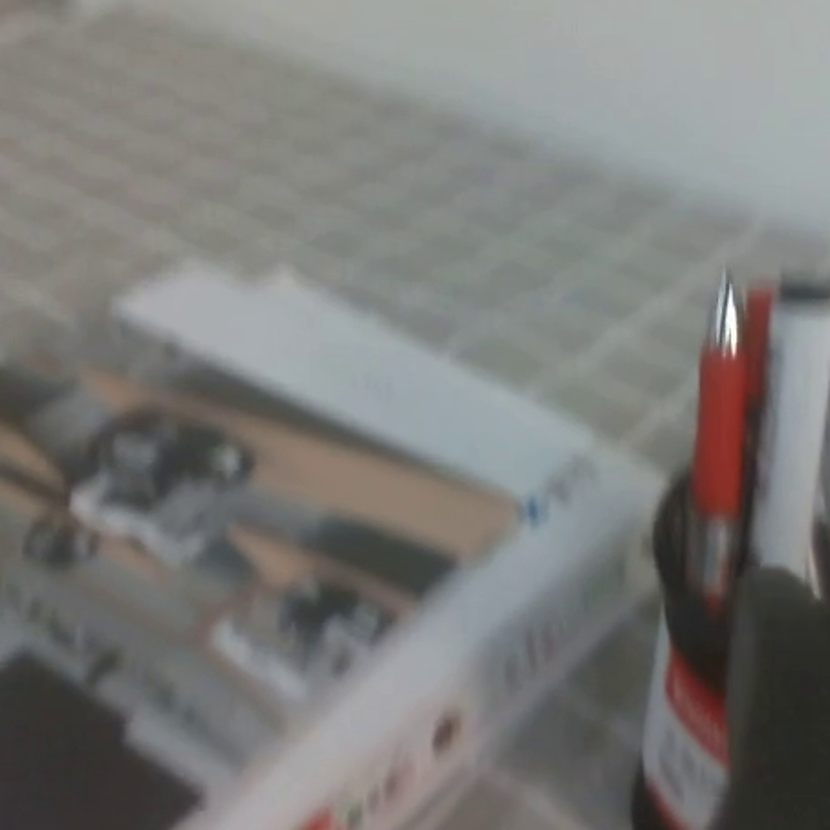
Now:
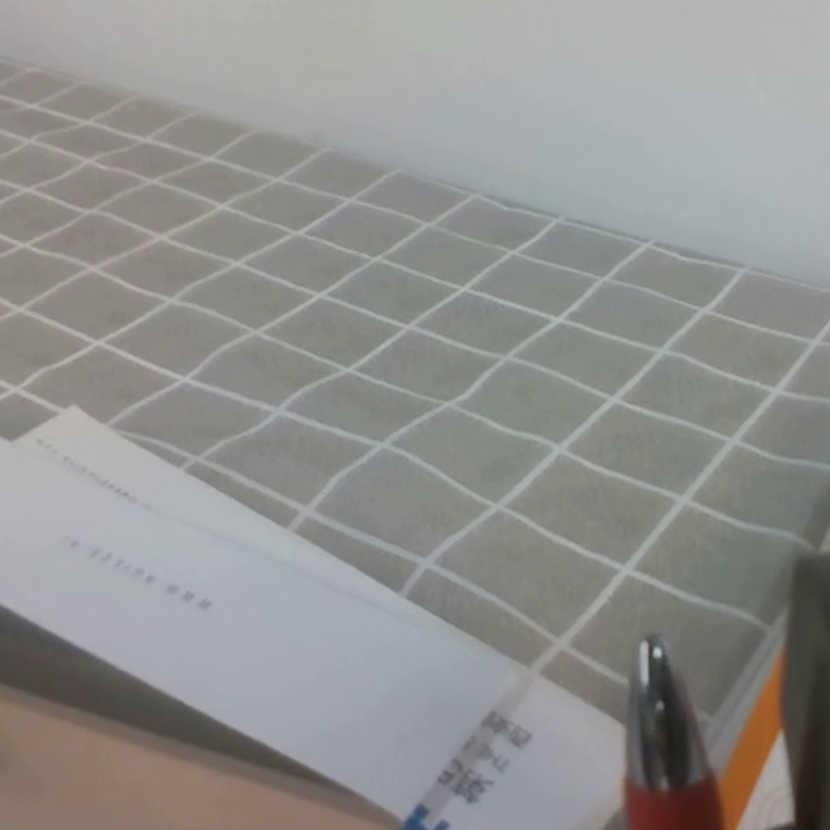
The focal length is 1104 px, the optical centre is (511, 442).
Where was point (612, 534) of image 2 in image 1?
[654, 384]
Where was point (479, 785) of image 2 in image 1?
[569, 496]
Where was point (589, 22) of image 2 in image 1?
[657, 17]
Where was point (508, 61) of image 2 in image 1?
[591, 43]
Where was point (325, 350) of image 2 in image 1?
[444, 253]
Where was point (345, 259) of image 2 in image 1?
[455, 189]
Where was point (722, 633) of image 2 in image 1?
hidden
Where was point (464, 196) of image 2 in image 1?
[546, 148]
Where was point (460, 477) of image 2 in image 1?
[546, 342]
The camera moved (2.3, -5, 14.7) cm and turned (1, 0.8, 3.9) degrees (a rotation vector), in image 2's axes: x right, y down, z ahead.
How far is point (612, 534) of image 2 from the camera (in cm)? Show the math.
Same point in image 1: (654, 384)
Lens distortion: small
With the camera's turn undone = (654, 384) rotated by (-1, -0.8, -3.9) degrees = (635, 394)
Disparity in y = 394 − 534 = -140 px
Pixels from centre = 394 − 442 = -48 px
Depth = (focal length × move down − pixels from centre × move ahead) / disparity = (1104 × (-5) − (-48) × 14.7) / (-140) = (-5520 − (-705.6)) / (-140) = -4814.4 / (-140) = 34.4 cm
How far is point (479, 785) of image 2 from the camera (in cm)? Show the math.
Same point in image 1: (569, 496)
Lens distortion: small
With the camera's turn undone = (569, 496) rotated by (-1, -0.8, -3.9) degrees = (558, 512)
Disparity in y = 512 − 785 = -273 px
Pixels from centre = 512 − 442 = 70 px
Depth = (focal length × move down − pixels from centre × move ahead) / disparity = (1104 × (-5) − 70 × 14.7) / (-273) = (-5520 − 1029) / (-273) = -6549 / (-273) = 24.0 cm
